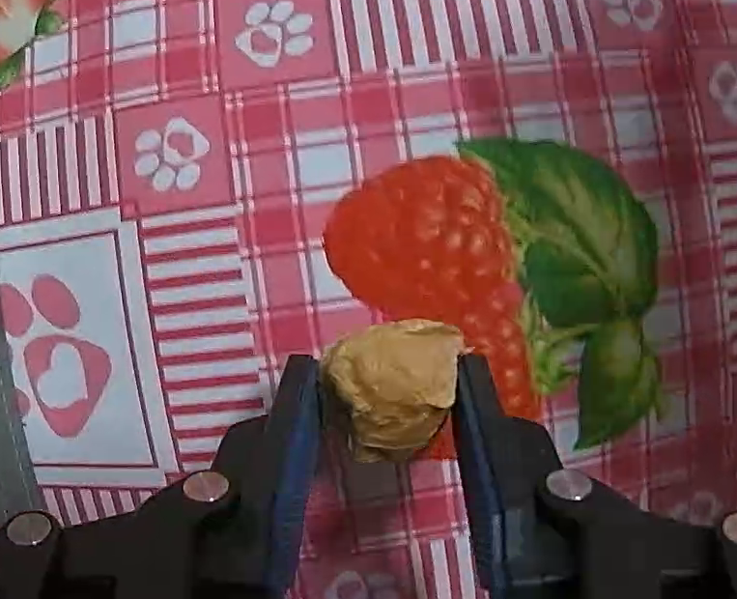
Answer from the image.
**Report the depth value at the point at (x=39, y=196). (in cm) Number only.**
14.4

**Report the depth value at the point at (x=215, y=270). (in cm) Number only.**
14.5

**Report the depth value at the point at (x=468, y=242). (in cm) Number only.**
14.6

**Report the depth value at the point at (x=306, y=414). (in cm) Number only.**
10.5

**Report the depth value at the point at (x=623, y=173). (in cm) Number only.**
14.5

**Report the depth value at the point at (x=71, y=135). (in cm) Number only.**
14.2

